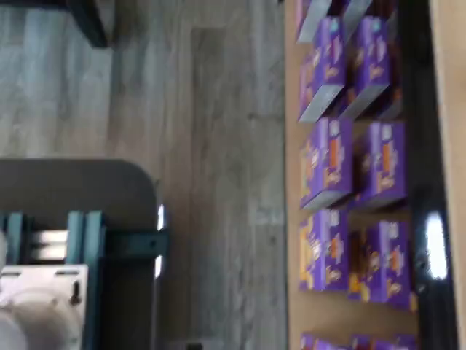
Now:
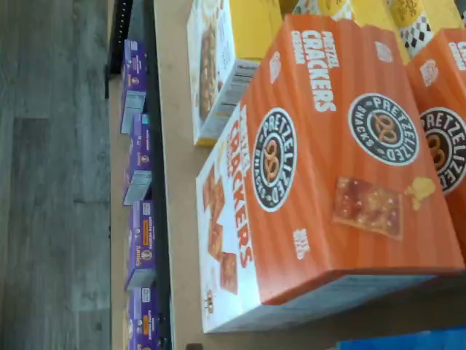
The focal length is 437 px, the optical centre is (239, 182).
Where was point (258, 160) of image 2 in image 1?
out of view
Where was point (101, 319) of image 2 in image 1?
[275, 234]
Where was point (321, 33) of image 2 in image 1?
out of view
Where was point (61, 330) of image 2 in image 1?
[240, 240]
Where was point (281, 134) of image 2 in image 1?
out of view
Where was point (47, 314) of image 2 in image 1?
[227, 224]
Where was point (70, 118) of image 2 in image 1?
[244, 27]
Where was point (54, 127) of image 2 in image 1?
[229, 37]
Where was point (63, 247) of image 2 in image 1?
[240, 162]
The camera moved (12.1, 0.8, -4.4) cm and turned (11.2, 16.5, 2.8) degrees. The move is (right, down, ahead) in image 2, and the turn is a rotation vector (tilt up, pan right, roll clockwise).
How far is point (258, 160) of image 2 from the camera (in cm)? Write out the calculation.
In image 1: out of view, so can't triangulate
Depth ≈ 25.7 cm
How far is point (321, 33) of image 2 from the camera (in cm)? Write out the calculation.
In image 1: out of view, so can't triangulate
Depth ≈ 23.3 cm
